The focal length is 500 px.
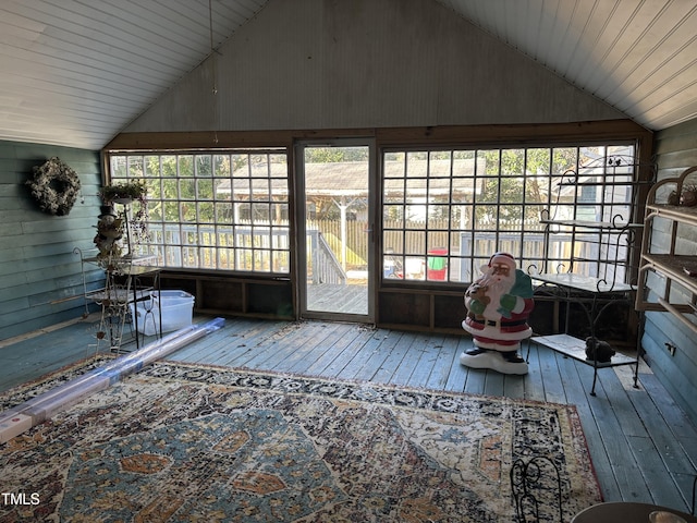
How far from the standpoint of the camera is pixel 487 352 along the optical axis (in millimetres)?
3842

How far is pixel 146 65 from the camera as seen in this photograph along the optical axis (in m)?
4.66

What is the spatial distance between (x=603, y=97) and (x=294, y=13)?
2850 millimetres

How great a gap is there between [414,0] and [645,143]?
2.29m

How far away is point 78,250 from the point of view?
525 centimetres

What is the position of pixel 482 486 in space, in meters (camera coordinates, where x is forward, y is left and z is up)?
(2.34, -0.62, -1.04)

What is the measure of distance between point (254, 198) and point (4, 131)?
88.8 inches

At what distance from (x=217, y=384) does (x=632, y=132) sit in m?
3.76

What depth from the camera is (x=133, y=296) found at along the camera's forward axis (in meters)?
4.61

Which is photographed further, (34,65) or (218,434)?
(34,65)

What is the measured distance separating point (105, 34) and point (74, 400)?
2.75 m

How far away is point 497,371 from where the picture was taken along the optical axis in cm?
378

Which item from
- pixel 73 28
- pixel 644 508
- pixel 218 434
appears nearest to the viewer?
pixel 644 508

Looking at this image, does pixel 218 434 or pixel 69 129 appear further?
pixel 69 129

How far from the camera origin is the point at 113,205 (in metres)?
5.34

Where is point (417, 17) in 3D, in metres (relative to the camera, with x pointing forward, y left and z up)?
(4.47, -0.61, 2.16)

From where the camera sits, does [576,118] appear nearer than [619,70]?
No

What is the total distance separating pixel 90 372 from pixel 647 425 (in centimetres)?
365

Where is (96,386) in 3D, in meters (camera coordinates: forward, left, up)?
(3.38, 1.69, -0.84)

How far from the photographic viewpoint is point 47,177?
4.83m

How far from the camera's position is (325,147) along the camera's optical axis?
4.99 meters

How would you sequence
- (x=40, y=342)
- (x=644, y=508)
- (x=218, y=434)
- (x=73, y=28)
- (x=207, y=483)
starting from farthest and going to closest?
(x=40, y=342)
(x=73, y=28)
(x=218, y=434)
(x=207, y=483)
(x=644, y=508)

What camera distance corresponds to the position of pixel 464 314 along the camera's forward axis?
15.5 feet
